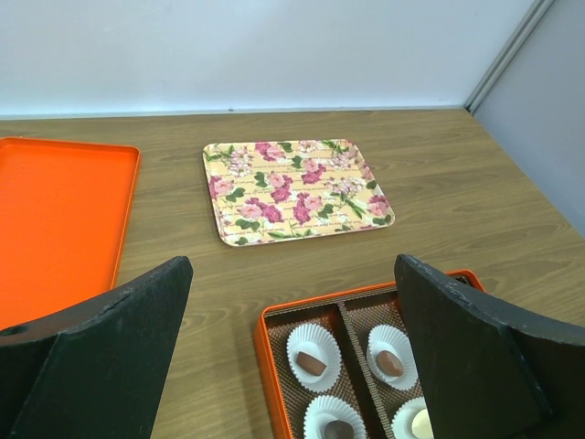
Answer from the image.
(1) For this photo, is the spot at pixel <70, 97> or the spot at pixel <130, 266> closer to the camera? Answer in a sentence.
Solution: The spot at pixel <130, 266> is nearer the lens.
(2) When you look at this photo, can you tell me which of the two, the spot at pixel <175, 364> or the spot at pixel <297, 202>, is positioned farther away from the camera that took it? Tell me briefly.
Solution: The spot at pixel <297, 202>, by depth.
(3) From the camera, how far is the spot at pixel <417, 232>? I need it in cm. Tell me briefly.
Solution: Estimated at 61.6 centimetres.
